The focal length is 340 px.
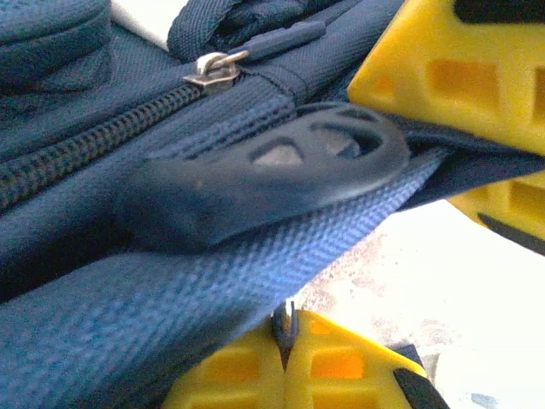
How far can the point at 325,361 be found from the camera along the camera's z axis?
7.1 centimetres

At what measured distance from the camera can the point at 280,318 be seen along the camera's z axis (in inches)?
3.19

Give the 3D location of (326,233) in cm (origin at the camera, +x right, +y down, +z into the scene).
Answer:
(0.8, 0.4, 4.8)

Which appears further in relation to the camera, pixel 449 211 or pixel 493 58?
pixel 449 211

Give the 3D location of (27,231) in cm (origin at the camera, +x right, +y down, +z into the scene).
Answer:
(-4.0, 0.4, 5.6)

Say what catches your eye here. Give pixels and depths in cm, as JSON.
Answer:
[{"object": "blue webbing strap", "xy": [256, 275], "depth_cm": 4.6}, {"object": "zipper slider", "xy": [212, 70], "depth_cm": 8.1}]

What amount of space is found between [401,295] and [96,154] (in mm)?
152

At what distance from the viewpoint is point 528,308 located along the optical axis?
184mm

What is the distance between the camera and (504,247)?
203 millimetres

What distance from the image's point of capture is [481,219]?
0.215 feet

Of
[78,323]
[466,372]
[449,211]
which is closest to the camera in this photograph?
[78,323]

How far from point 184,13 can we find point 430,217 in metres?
0.169

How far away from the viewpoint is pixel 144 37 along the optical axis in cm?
10.4

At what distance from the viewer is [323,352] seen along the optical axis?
0.229ft

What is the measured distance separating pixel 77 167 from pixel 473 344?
0.184m

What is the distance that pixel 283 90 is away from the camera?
75mm

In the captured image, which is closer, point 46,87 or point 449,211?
point 46,87

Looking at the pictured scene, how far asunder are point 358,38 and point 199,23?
0.147 feet
